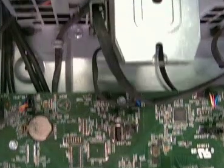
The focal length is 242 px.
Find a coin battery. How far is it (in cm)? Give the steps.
Location: (39, 127)
Endpoints: (31, 118), (48, 136)
Apparent span = √((48 - 31)² + (136 - 118)²) = 25 px
Actual span ≈ 2.1 cm
Distance = focal length · actual span / apparent span = 242 · 2.1 / 25 = 20.3 cm
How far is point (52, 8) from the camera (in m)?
0.188
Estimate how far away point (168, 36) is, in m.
0.133
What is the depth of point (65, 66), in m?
0.230
